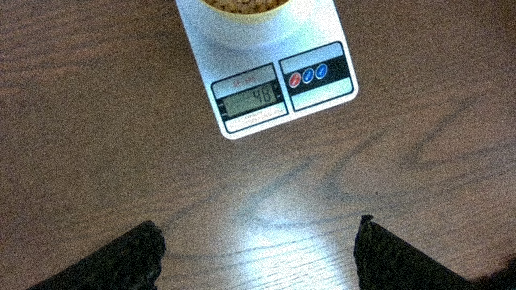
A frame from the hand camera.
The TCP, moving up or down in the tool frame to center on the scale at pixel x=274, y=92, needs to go 0.1 in up.
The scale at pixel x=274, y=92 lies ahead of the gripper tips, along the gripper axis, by 7.7 in.
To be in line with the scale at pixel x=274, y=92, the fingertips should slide 0.6 in to the right.
